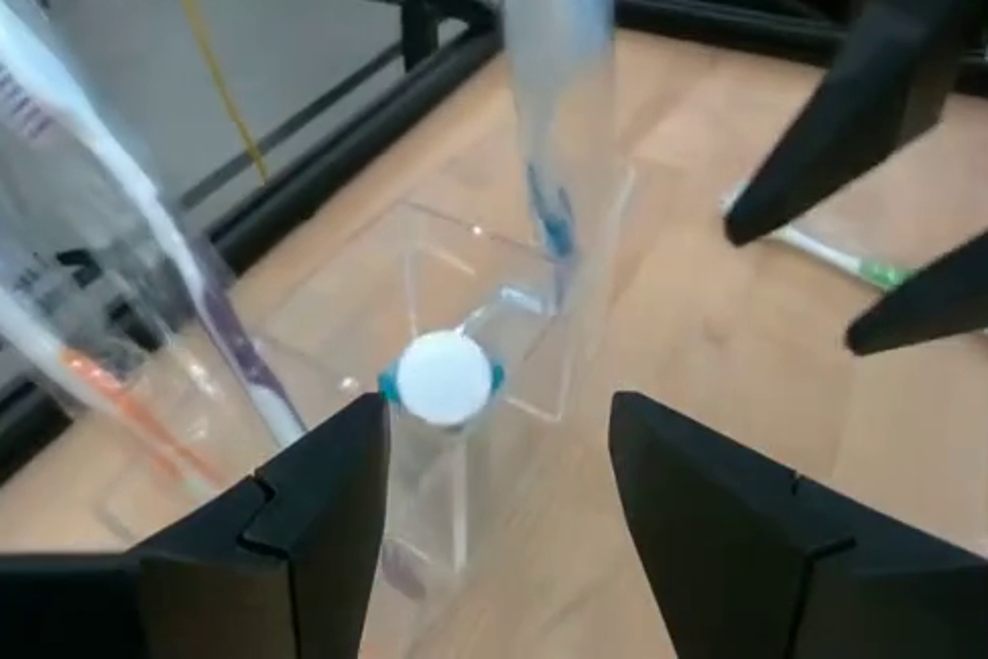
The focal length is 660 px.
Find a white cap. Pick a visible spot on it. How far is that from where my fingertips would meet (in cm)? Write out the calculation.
Where the fingertips would meet: pixel (497, 415), depth ~ 11.0 cm
White cap: pixel (442, 371), depth ~ 15.6 cm
Forward = object depth - fingertip depth = 15.6 - 11.0 = 4.6 cm
Right of the fingertips ~ -0.9 cm
Down from the fingertips ~ -0.2 cm
Total distance = sqrt(forward**2 + right**2 + down**2) = sqrt(4.6**2 + (-0.9)**2 + (-0.2)**2) = 4.7 cm
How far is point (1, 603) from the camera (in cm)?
3.6
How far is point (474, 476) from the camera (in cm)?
22.7
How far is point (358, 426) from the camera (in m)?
0.09
